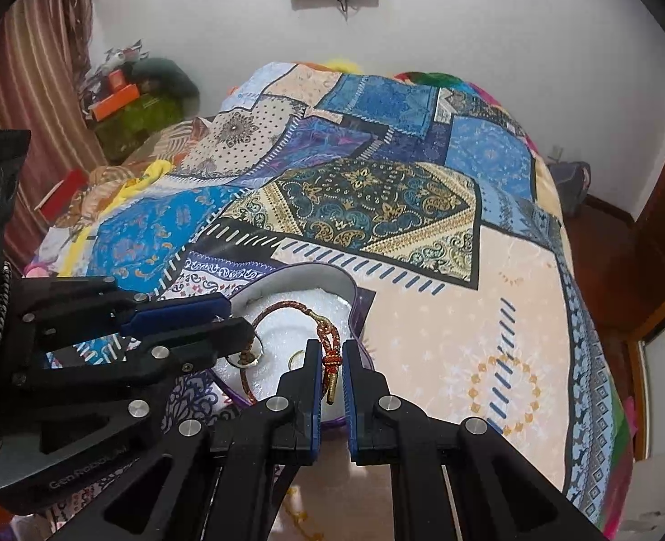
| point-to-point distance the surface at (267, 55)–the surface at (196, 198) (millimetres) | 1331 |
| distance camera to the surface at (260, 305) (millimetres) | 167 |
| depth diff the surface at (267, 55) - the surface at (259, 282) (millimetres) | 954 |
